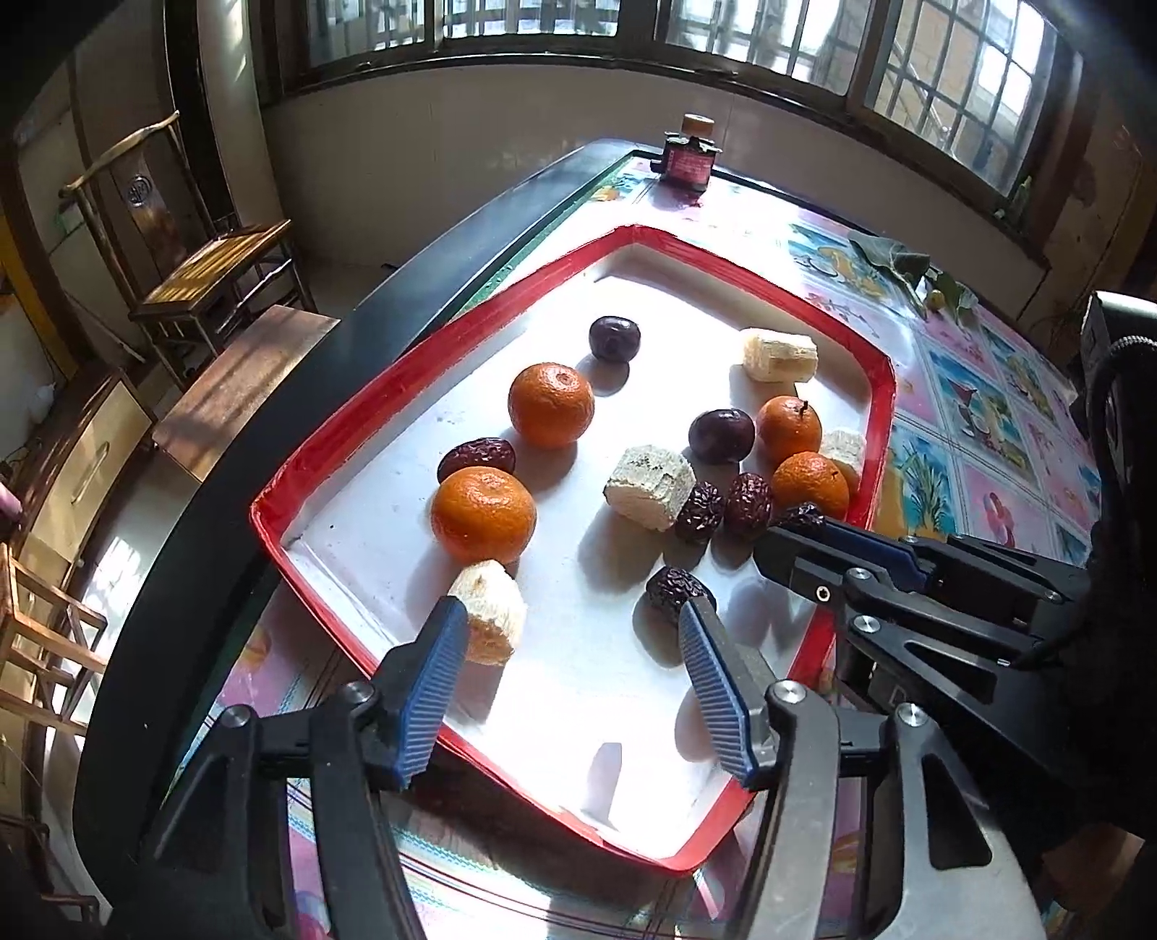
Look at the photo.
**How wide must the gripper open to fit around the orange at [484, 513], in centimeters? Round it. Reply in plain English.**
Somewhere near 4 cm.

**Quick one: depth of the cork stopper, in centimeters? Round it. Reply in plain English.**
Somewhere near 33 cm.

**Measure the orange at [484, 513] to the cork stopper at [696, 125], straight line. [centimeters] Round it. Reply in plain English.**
Close to 45 cm.

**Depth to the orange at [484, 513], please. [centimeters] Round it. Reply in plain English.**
It's roughly 14 cm from the lens.

